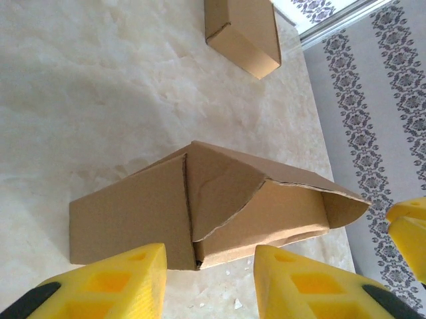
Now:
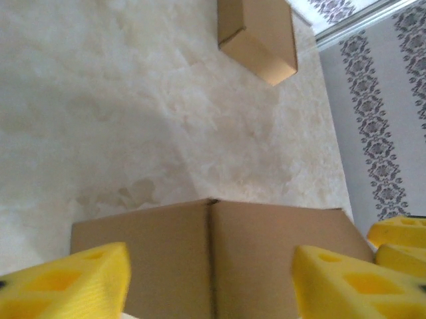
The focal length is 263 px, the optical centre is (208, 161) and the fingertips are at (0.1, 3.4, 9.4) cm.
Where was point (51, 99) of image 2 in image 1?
[54, 83]
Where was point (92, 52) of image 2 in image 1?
[90, 42]
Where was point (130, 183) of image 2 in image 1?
[126, 161]
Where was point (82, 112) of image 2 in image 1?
[82, 96]
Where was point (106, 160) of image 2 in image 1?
[104, 139]
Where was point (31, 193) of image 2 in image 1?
[37, 165]
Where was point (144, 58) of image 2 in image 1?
[136, 50]
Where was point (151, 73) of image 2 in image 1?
[143, 63]
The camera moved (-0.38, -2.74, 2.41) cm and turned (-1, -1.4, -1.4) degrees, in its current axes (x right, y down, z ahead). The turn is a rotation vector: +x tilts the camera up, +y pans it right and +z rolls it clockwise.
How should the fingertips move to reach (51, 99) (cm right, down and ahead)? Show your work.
In image 1: (54, 83)
Lens distortion: small
Without the rotation = (54, 83) rotated by (1, 1.4, 1.4) degrees = (64, 75)
Shift in y = 75 - 99 = -24 px
Pixels from centre = 75 - 161 = -86 px
Depth = (focal length * move down - pixels from centre * move ahead) / shift = (263 * (-2.74) - (-86) * 2.41) / (-24) = (-720.62 - (-207.26)) / (-24) = -513.36 / (-24) = 21.4 cm
Right of the camera ≈ -13.0 cm
Down from the camera ≈ -5.2 cm
From the fingertips = (right, down, depth) - fingertips = (-13.0, -5.2, 21.4) - (0.1, 3.4, 9.4) = (-13.1, -8.6, 12.0) cm
Is that point where the fingertips would close? no
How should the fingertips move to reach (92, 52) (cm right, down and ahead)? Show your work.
In image 1: (90, 42)
Lens distortion: small
Without the rotation = (90, 42) rotated by (1, 1.4, 1.4) degrees = (100, 35)
Shift in y = 35 - 52 = -17 px
Pixels from centre = 35 - 161 = -126 px
Depth = (focal length * move down - pixels from centre * move ahead) / shift = (263 * (-2.74) - (-126) * 2.41) / (-17) = (-720.62 - (-303.66)) / (-17) = -416.96 / (-17) = 24.5 cm
Right of the camera ≈ -10.9 cm
Down from the camera ≈ -10.4 cm
From the fingertips = (right, down, depth) - fingertips = (-10.9, -10.4, 24.5) - (0.1, 3.4, 9.4) = (-11.0, -13.8, 15.1) cm
Is that point where the fingertips would close? no
